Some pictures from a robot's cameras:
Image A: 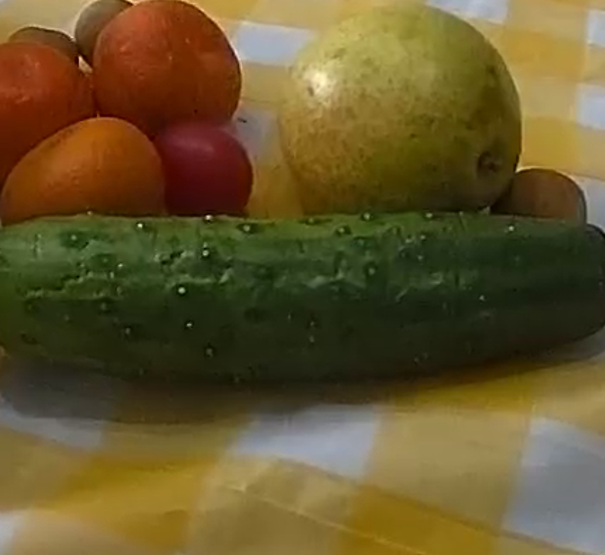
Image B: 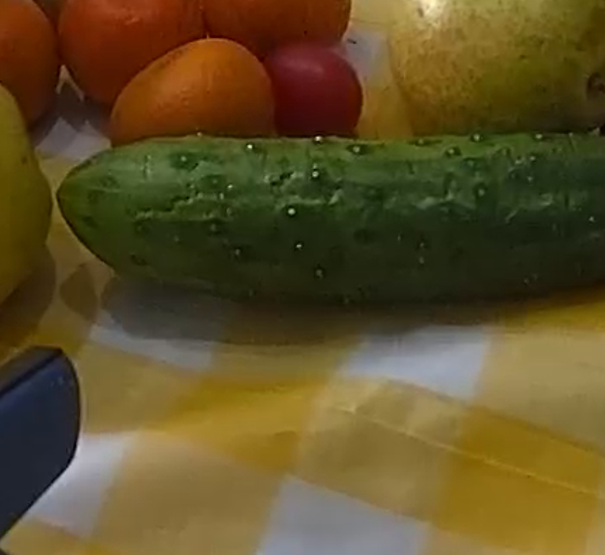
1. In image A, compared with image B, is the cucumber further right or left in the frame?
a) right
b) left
b)
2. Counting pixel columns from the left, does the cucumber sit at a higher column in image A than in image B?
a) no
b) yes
a)
